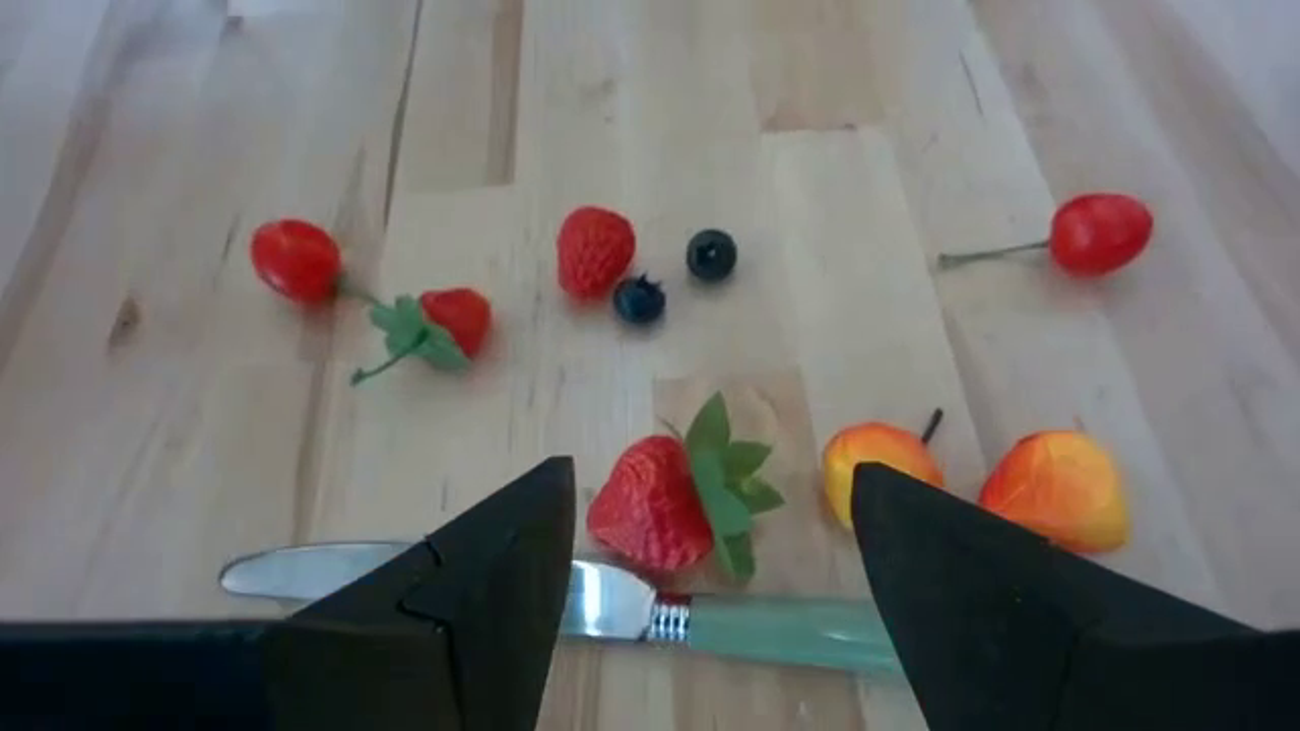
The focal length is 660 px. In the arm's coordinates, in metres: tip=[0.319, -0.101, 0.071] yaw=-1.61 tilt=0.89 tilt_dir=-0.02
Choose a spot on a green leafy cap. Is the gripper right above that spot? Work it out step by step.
Green leafy cap: at (716, 484)
Spot straight below the gripper: (705, 571)
Offset right in the image ≈ 0.002 m
Offset up in the image ≈ 0.015 m
Image right, in the arm's axes = (cos(yaw), sin(yaw)) = (cos(-1.61), sin(-1.61)) = (-0.039, -0.999)
Image up, in the arm's axes = (-sin(yaw), cos(yaw)) = (0.999, -0.039)
Move = offset right × image right + offset up × image up = 0.002 × (-0.039, -0.999) + 0.015 × (0.999, -0.039) = (0.015, -0.003) m
Goal = tip + move = (0.319, -0.101) + (0.015, -0.003) = (0.334, -0.104) m
Distance to move = √(0.015² + (-0.003)²) = 0.015 m
Lined up (within 0.02 m)? 0.015 < 0.02, so yes
